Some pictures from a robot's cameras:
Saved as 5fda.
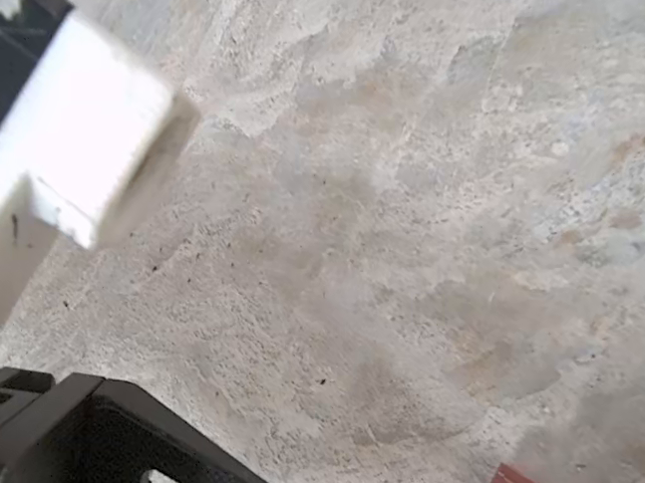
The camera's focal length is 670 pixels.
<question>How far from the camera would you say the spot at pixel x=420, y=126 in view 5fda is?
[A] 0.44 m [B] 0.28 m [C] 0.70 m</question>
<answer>[B]</answer>
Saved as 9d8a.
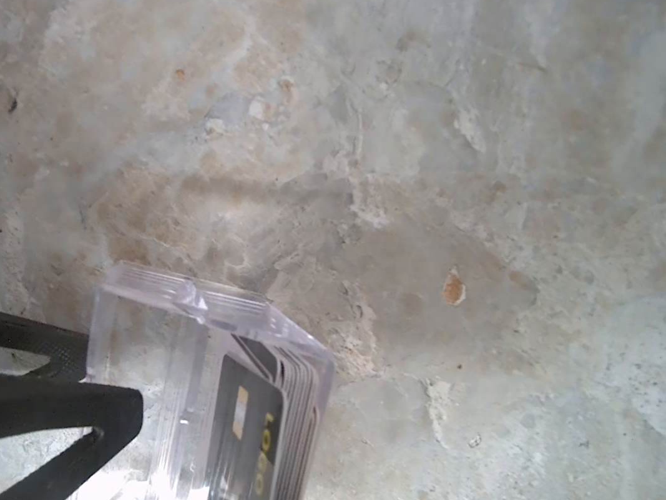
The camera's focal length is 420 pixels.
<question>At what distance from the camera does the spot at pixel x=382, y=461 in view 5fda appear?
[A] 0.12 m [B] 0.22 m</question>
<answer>[B]</answer>
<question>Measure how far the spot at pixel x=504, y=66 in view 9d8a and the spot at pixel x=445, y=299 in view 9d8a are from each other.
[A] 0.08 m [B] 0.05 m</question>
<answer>[A]</answer>
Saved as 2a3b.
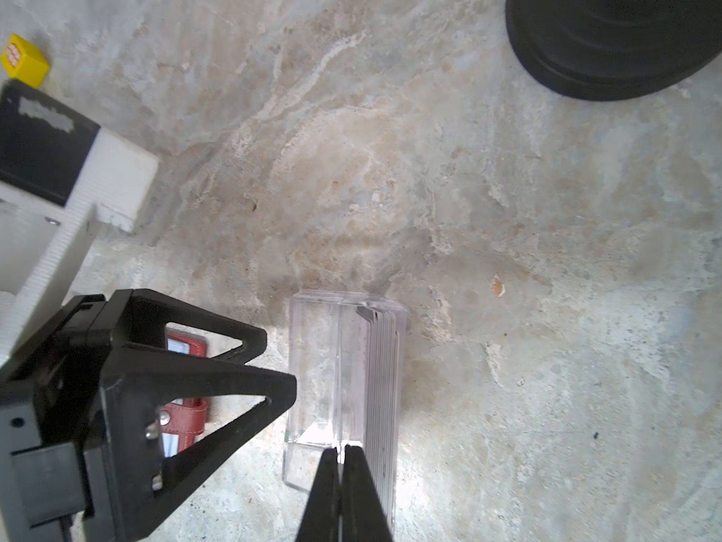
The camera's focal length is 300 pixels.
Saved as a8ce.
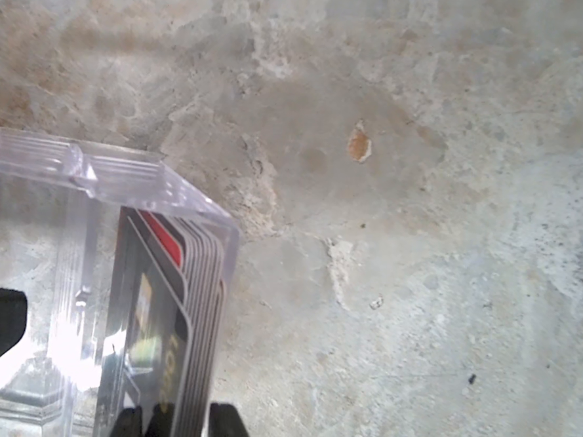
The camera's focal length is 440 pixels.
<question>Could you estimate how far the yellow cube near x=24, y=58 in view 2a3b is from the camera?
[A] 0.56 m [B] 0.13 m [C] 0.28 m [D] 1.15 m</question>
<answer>[C]</answer>
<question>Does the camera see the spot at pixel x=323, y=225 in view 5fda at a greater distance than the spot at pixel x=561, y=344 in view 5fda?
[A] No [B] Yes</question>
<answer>[B]</answer>
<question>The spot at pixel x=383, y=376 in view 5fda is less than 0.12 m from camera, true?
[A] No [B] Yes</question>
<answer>[A]</answer>
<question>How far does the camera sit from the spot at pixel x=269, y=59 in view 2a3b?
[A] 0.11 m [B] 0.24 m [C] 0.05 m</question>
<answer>[B]</answer>
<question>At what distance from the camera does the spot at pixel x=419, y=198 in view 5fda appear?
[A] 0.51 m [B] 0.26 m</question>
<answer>[B]</answer>
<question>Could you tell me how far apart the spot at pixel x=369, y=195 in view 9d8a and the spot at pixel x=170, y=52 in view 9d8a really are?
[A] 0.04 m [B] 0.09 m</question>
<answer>[B]</answer>
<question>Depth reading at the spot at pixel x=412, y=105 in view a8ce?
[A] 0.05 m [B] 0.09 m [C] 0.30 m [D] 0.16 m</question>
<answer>[D]</answer>
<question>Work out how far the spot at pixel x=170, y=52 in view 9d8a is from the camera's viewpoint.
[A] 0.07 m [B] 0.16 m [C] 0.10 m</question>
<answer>[B]</answer>
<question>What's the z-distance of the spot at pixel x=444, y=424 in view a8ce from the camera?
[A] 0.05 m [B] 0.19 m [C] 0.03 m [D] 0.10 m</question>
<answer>[B]</answer>
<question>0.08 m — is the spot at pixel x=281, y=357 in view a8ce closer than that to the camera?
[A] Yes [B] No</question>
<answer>[B]</answer>
